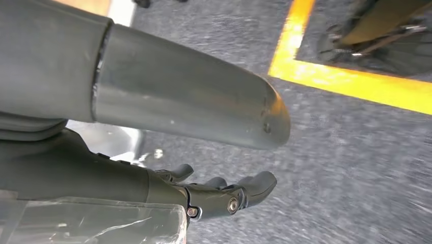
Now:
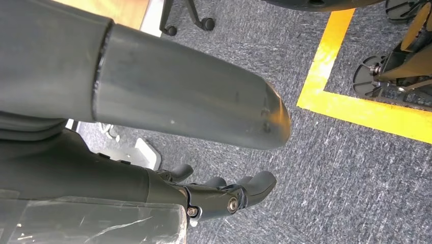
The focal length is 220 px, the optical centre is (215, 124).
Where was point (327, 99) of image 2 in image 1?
[296, 67]
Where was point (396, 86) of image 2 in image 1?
[353, 52]
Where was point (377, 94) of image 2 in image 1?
[337, 60]
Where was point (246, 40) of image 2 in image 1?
[221, 11]
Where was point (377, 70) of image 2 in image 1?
[336, 37]
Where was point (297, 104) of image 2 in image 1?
[268, 73]
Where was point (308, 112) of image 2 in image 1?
[279, 80]
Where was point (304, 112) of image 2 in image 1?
[274, 80]
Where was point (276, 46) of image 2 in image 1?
[249, 17]
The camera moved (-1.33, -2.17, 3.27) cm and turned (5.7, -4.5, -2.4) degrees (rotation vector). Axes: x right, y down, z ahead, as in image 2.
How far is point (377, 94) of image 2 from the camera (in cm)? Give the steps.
In image 1: (337, 60)
Lens distortion: small
With the camera's turn undone = (337, 60) rotated by (-5.7, 4.5, 2.4) degrees = (360, 86)
Disparity in x = 360 - 377 = -17 px
Pixels from centre = 360 - 215 = 145 px
Depth = (focal length · move right - pixels from centre · move ahead) / disparity = (220 · (-1.33) - 145 · 3.27) / (-17) = (-292.6 - 474.15) / (-17) = -766.75 / (-17) = 45.1 cm
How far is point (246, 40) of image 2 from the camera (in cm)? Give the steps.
In image 1: (221, 11)
Lens distortion: small
With the camera's turn undone = (221, 11) rotated by (-5.7, 4.5, 2.4) degrees = (242, 38)
Disparity in x = 242 - 246 = -4 px, too small to triangulate
Estimated depth ≈ 76.7 cm
